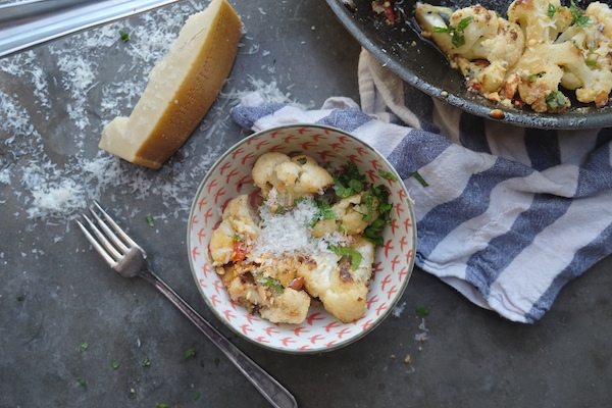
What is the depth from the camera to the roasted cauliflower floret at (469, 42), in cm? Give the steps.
Edge pixels: (422, 33), (523, 33)
Actual span parallel to the image plane ≈ 6.8 cm
Span in the image = 523 - 422 = 101 px
Focal length ≈ 940 px
Depth = focal length · actual span / span in the image = 940 · 6.8 / 101 = 63.3 cm
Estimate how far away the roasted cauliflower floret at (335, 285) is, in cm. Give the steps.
Edge pixels: (354, 238), (353, 321)
Actual span parallel to the image plane ≈ 5.3 cm
Span in the image = √((354 - 353)² + (321 - 238)²) = 83 px
Depth = focal length · actual span / span in the image = 940 · 5.3 / 83 = 60.0 cm
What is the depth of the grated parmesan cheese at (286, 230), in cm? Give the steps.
Edge pixels: (256, 244), (316, 244)
Actual span parallel to the image plane ≈ 3.9 cm
Span in the image = 316 - 256 = 60 px
Depth = focal length · actual span / span in the image = 940 · 3.9 / 60 = 61.1 cm
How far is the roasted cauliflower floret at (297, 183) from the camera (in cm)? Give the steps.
Edge pixels: (264, 203), (329, 172)
Actual span parallel to the image plane ≈ 4.7 cm
Span in the image = √((329 - 264)² + (203 - 172)²) = 72 px
Depth = focal length · actual span / span in the image = 940 · 4.7 / 72 = 61.4 cm
